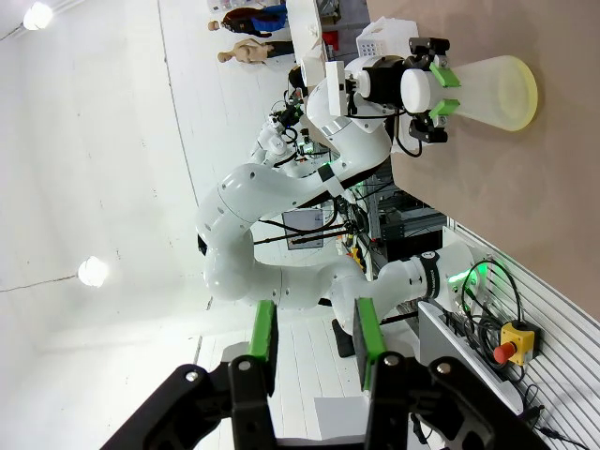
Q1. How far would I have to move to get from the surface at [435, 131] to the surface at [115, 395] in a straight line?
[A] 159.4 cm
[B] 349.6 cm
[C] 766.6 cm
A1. [B]

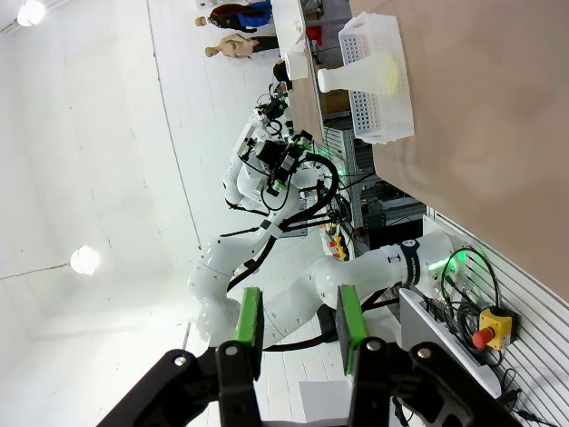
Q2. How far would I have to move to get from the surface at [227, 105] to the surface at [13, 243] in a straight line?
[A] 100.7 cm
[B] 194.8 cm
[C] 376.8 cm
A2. [C]

